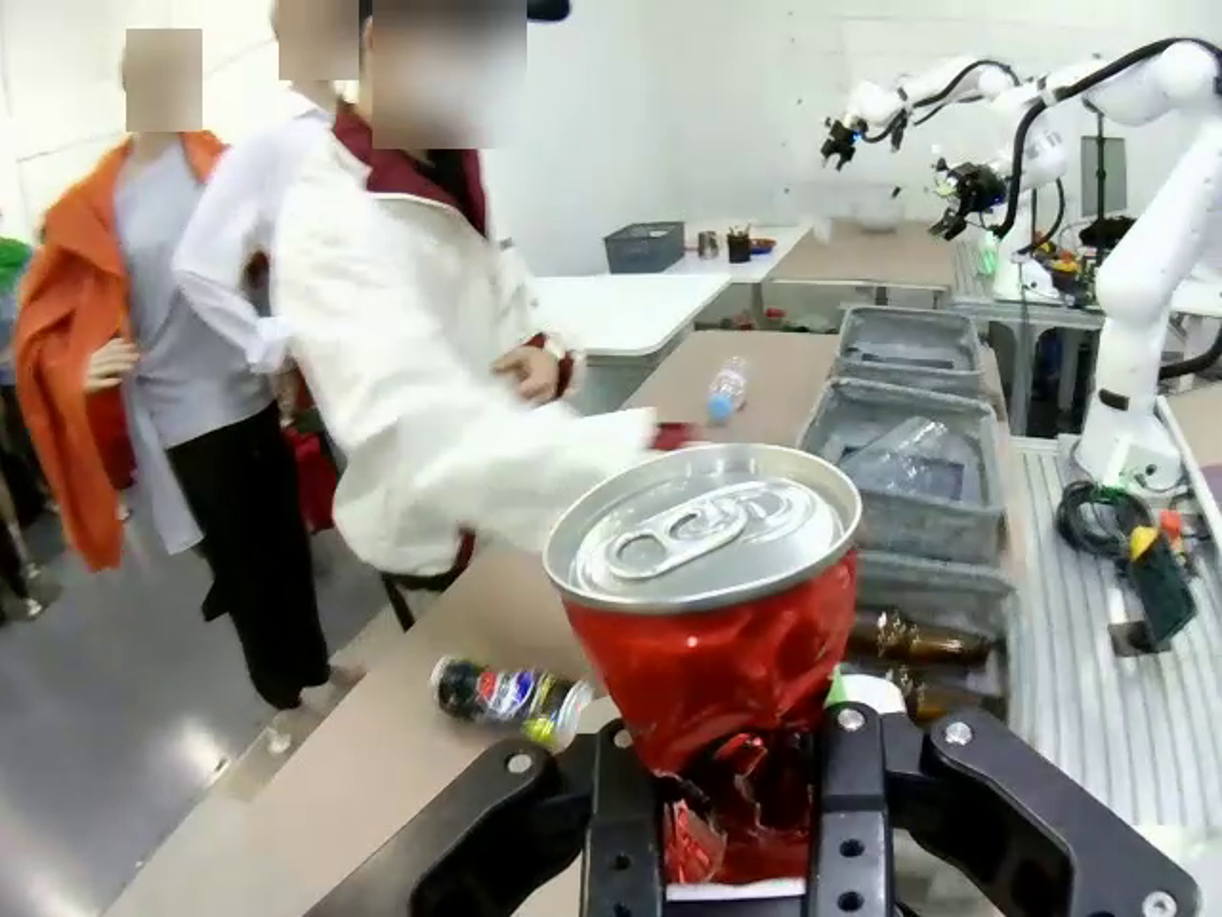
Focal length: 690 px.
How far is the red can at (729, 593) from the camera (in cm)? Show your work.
Actual size ≈ 4.4 cm
Endpoints: (583, 643), (855, 551)
Size in the image = √((855 − 583)² + (643 − 551)²) = 287 px
Depth = focal length × actual size ÷ size in the image = 690 × 4.4 ÷ 287 = 10.6 cm
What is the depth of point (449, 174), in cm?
79.1
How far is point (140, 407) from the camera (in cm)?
103.4
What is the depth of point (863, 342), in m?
1.152
